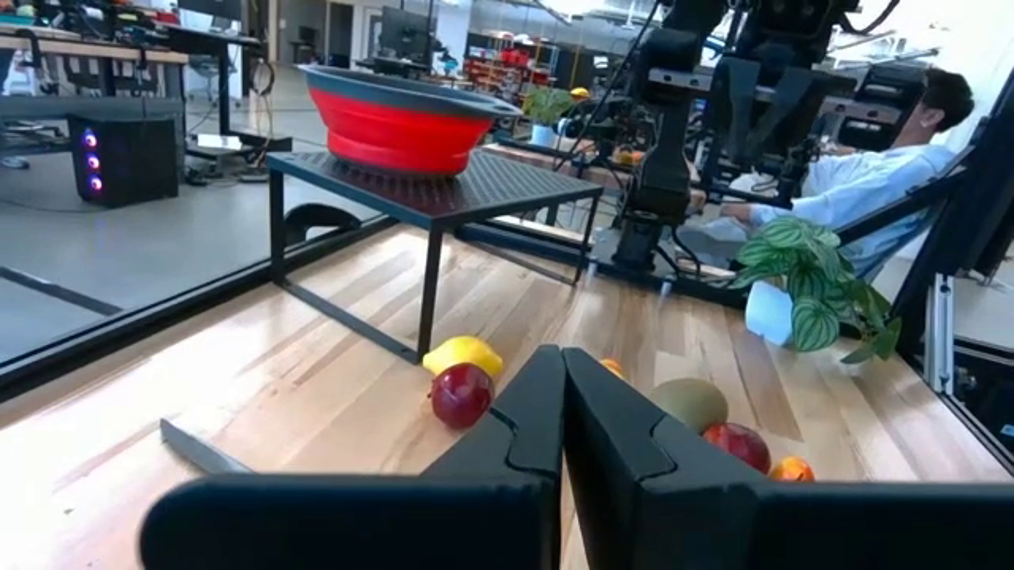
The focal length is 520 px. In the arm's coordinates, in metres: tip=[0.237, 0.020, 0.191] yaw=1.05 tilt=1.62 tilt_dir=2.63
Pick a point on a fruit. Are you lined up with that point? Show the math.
Fruit: at (751, 444)
Spot straight below the gripper: below the picture
Error right in the picture: about 0.191 m
Error up in the picture: about 0.214 m
Picture right, in the arm's axes = (cos(yaw), sin(yaw)) = (cos(1.05), sin(1.05)) = (0.498, 0.867)
Picture up, in the arm's axes = (-sin(yaw), cos(yaw)) = (-0.867, 0.498)
Move = error right * picture right + error up * picture up = 0.191 * (0.498, 0.867) + 0.214 * (-0.867, 0.498) = (-0.090, 0.272) m
New position = tip + move = (0.237, 0.020) + (-0.090, 0.272) = (0.147, 0.292) m
Distance to move = sqrt((-0.090)^2 + 0.272^2) = 0.287 m
Lined up (within 0.02 m)? 0.287 >= 0.02, so no
